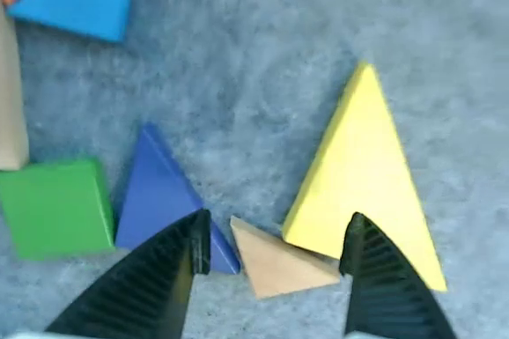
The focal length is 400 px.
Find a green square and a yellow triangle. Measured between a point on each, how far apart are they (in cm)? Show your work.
Green square: at (55, 202), depth ≈ 13.8 cm
Yellow triangle: at (359, 173), depth ≈ 13.6 cm
Offset across the image ≈ 10.5 cm
Depth offset = 13.8 - 13.6 = 0.2 cm
Distance = √(offset across the image² + depth offset²) = √(10.5² + 0.2²) = 10.5 cm
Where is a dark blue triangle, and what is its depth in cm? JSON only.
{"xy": [161, 196], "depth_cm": 13.7}
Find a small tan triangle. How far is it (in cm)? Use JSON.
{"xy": [281, 268], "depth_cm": 14.9}
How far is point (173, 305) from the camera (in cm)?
9.0
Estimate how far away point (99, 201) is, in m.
0.138
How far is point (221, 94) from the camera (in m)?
0.135
